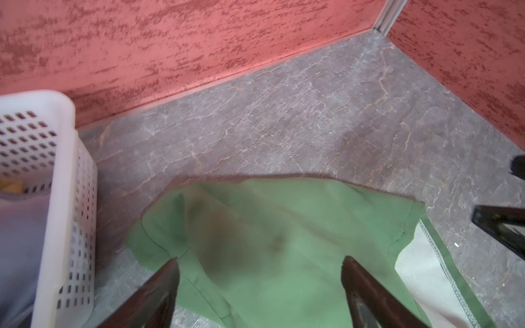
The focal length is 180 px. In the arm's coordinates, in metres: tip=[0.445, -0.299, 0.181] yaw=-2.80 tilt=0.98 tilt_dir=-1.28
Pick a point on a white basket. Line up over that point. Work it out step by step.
White basket: at (44, 155)
Spot straight below the gripper: (254, 269)
Offset right in the picture ≈ -0.285 m
Offset up in the picture ≈ 0.128 m
Picture right, in the arm's axes = (cos(yaw), sin(yaw)) = (cos(-2.80), sin(-2.80)) = (-0.942, -0.335)
Picture up, in the arm's axes = (-sin(yaw), cos(yaw)) = (0.335, -0.942)
Move = offset right · picture right + offset up · picture up = -0.285 · (-0.942, -0.335) + 0.128 · (0.335, -0.942) = (0.311, -0.025) m
Goal = tip + move = (0.445, -0.299) + (0.311, -0.025) = (0.756, -0.324) m
Distance to move = √(0.311² + (-0.025)²) = 0.312 m
Lined up before the move (within 0.02 m)? 0.312 ≥ 0.02, so no
